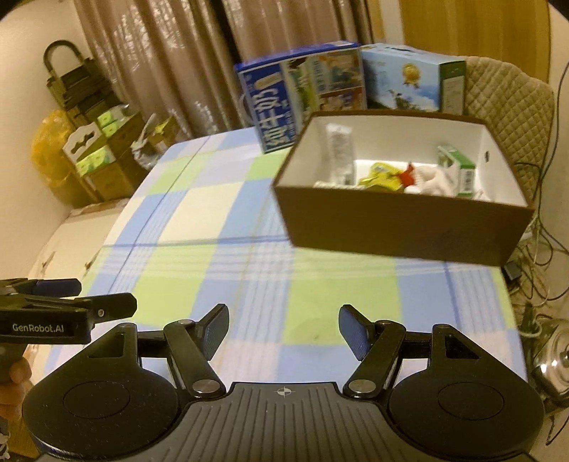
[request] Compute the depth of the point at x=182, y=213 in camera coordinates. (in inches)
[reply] 21.9 in
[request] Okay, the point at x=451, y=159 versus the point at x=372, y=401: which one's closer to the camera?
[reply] the point at x=372, y=401
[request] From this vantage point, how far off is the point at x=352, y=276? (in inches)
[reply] 14.2 in
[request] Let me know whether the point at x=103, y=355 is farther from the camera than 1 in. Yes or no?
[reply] yes
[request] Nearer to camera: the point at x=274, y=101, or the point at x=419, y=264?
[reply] the point at x=419, y=264
